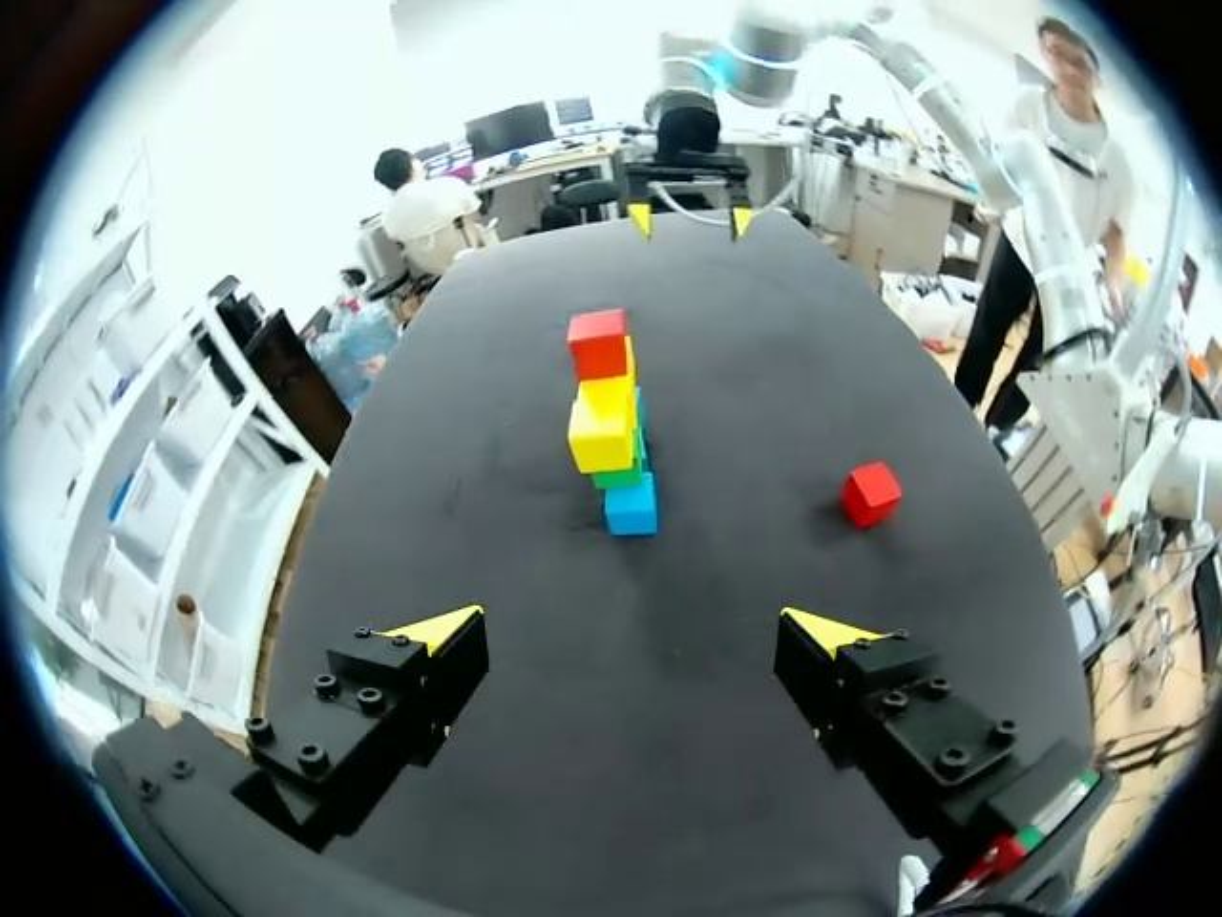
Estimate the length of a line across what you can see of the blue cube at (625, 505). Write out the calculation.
Physical span ≈ 3.2 cm
Endpoints: (604, 508), (655, 503)
Span in the image = √((655 − 604)² + (508 − 503)²) = 51 px
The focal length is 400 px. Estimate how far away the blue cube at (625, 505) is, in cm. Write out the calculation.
Distance = focal length × physical span / span in the image = 400 × 3.2 / 51 = 25.1 cm
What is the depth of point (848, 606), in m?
0.214
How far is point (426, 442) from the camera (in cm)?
35.8
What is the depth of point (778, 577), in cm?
23.5
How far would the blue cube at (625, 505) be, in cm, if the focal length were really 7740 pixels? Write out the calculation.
Distance = focal length × physical span / span in the image = 7740 × 3.2 / 51 = 485.6 cm
